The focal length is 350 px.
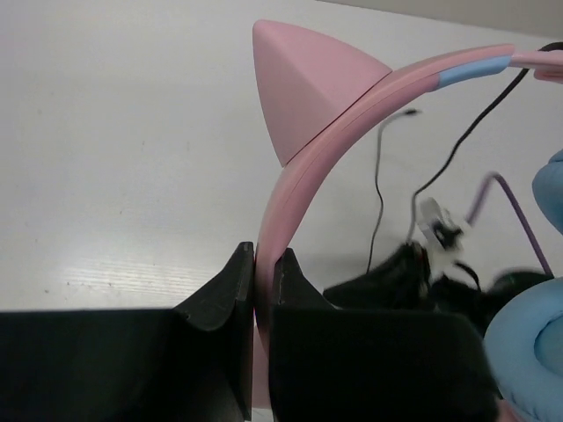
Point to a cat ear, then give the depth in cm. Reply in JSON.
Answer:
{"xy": [308, 88], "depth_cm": 11.4}

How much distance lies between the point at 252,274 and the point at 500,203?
1.965ft

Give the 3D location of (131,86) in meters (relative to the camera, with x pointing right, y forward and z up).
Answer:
(-0.230, 0.527, 0.196)

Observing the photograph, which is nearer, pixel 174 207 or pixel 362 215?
pixel 174 207

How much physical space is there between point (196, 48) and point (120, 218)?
30.4 centimetres

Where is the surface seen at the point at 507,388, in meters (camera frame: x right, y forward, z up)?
(0.101, 0.153, -0.078)

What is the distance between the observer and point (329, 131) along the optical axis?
11.3 centimetres

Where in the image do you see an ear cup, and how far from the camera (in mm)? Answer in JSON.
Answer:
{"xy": [528, 352], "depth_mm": 155}

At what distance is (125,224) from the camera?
468mm

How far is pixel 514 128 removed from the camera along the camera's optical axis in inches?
24.51

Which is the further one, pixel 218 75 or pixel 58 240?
pixel 218 75

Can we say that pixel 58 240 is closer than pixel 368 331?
No

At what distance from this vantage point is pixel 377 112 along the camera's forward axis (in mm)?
110

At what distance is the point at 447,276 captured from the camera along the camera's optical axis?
39.1 centimetres

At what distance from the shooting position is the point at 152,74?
53.8cm

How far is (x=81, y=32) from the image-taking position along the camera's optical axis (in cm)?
53.9

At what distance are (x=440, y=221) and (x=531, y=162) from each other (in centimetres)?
39.7

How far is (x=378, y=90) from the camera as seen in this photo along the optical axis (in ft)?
0.36

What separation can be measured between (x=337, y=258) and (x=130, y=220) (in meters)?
0.29
